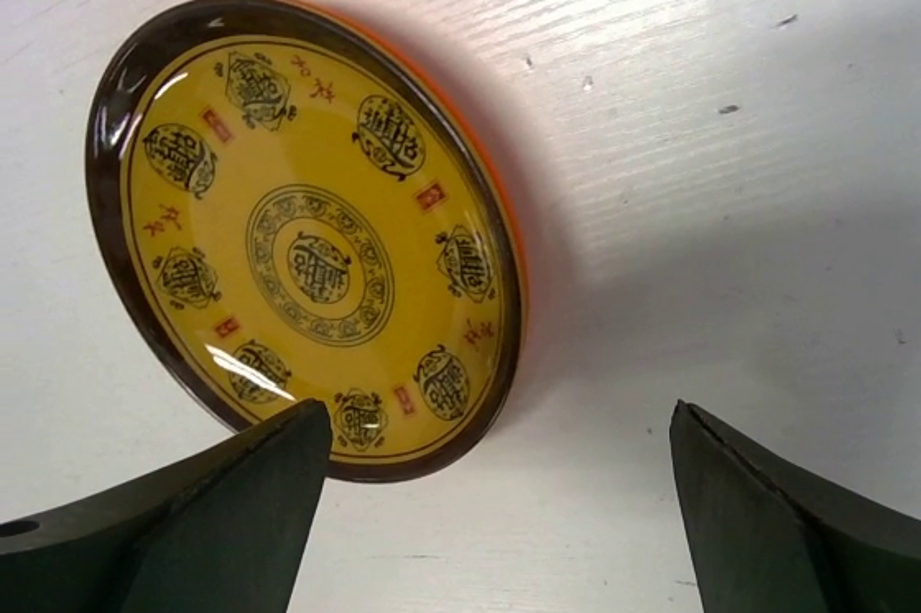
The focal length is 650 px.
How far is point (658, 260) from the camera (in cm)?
17.6
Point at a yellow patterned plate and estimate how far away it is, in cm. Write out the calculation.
Location: (305, 232)
Opposite edges: (121, 50), (492, 420)
Span in the image = sqrt((492 - 121)**2 + (420 - 50)**2) = 524 px
Actual span ~ 14.6 cm
Depth = focal length * actual span / span in the image = 650 * 14.6 / 524 = 18.1 cm
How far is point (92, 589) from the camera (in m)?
0.069
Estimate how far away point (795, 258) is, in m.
0.164
